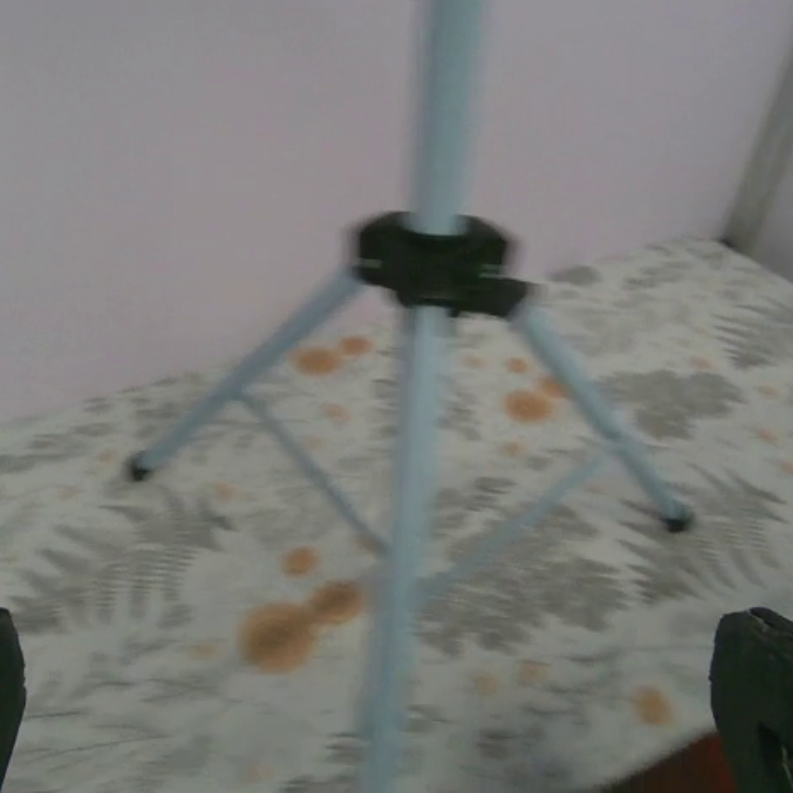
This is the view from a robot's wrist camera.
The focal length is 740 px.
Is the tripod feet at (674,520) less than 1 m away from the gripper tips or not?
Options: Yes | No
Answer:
Yes
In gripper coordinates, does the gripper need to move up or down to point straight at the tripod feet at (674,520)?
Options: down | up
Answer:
down
